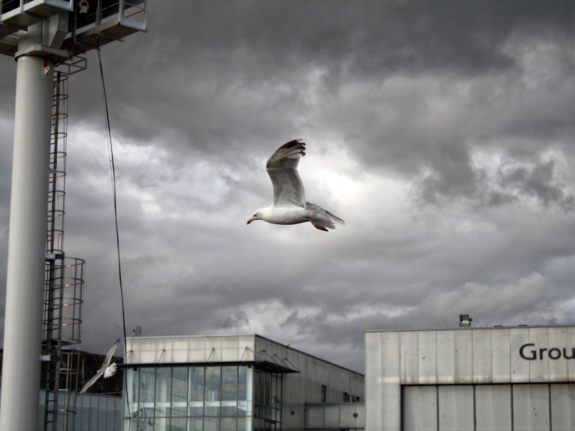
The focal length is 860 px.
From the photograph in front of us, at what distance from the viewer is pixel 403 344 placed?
150ft

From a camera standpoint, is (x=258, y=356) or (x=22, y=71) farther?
(x=258, y=356)

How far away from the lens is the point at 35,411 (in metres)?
33.8

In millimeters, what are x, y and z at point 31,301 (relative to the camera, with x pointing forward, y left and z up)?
(34039, 10152, -3416)

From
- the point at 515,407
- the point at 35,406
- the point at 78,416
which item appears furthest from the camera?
the point at 78,416

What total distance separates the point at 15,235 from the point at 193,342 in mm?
18219

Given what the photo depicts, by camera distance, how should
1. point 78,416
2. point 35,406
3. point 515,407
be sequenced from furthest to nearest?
point 78,416 → point 515,407 → point 35,406

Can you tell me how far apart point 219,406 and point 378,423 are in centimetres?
950

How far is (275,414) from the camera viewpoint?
52840 millimetres

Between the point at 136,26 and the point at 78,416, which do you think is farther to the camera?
the point at 78,416

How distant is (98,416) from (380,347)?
40.1 metres

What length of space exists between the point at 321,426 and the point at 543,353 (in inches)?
756

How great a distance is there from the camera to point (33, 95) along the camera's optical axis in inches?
1397

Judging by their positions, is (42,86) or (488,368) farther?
(488,368)

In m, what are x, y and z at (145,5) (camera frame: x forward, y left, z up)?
(36.00, 5.95, 8.79)

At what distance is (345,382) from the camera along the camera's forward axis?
66963mm

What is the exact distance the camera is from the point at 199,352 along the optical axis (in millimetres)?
50504

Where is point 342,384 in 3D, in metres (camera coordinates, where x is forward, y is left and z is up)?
(66.34, -4.27, -13.02)

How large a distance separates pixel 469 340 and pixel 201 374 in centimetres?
1583

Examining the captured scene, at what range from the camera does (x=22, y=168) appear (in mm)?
35098

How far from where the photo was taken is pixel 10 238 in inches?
1373

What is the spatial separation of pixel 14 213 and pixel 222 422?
19799 mm

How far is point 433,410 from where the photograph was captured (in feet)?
146
